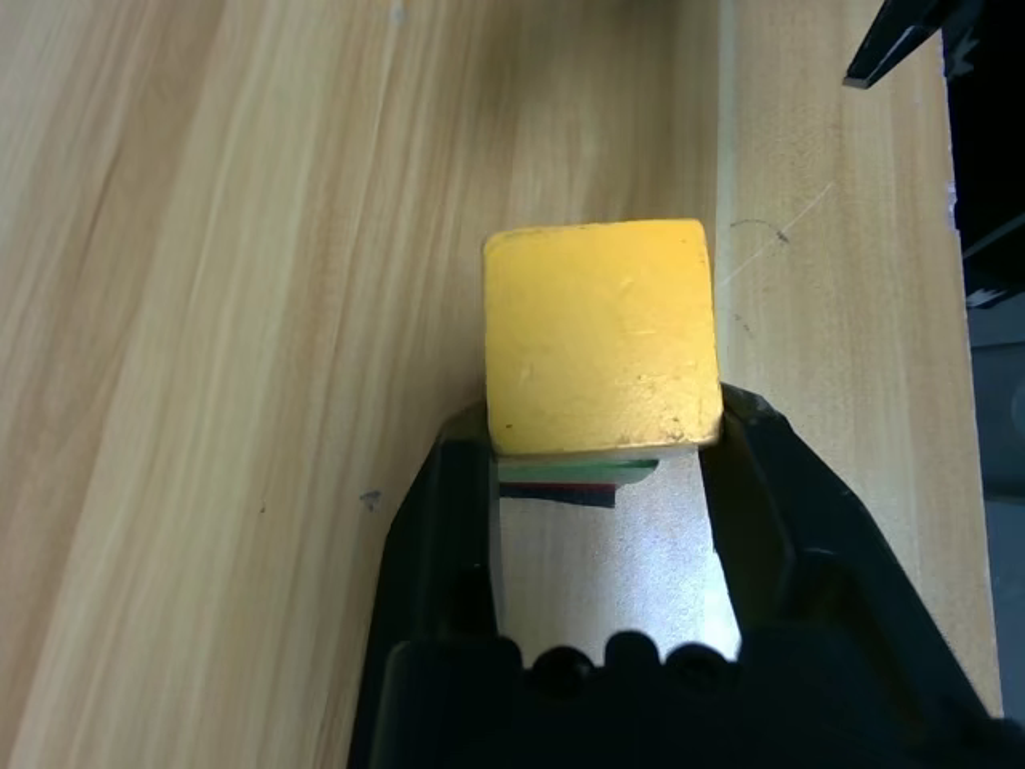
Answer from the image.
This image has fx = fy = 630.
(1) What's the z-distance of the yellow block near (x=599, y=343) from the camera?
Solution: 10.9 centimeters
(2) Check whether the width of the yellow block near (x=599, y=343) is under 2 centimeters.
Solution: no
